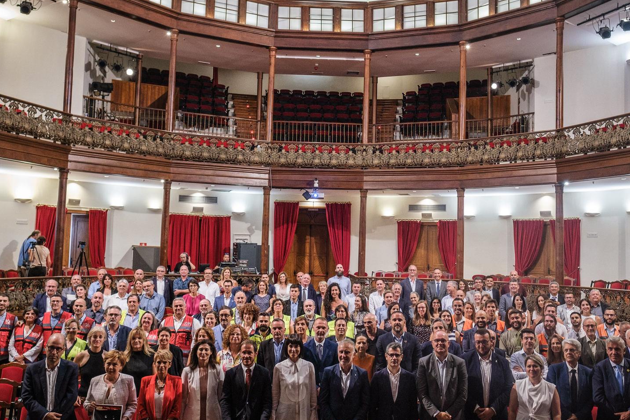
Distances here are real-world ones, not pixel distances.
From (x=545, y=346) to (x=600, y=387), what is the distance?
4.61 feet

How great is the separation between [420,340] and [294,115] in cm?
1164

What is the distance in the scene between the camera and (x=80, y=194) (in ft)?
50.9

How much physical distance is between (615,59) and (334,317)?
34.8ft

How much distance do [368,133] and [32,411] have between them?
1340 centimetres

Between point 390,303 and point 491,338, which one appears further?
point 390,303

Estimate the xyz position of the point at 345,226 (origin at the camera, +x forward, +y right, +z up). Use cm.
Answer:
(1704, 91, -50)

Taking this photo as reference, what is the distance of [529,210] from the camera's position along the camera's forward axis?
1542 centimetres

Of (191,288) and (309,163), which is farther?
(309,163)

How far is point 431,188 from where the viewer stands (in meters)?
14.4

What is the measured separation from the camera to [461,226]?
14048 mm

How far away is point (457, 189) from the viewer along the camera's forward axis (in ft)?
46.4

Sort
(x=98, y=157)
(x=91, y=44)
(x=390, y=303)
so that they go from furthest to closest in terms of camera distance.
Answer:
(x=91, y=44) > (x=98, y=157) > (x=390, y=303)

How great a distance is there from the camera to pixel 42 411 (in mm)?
4467

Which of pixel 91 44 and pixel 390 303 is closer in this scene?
pixel 390 303

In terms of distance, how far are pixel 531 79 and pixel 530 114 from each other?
140cm

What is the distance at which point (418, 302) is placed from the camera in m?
7.13

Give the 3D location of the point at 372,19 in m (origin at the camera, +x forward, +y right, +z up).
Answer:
(15.84, 1.62, 5.32)

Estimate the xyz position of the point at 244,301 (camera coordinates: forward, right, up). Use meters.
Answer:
(7.68, -0.94, -1.22)

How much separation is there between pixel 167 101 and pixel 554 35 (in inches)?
394

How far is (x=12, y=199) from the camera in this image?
14.4 m

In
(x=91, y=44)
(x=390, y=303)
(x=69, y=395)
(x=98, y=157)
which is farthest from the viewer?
(x=91, y=44)

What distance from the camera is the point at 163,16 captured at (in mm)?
14648
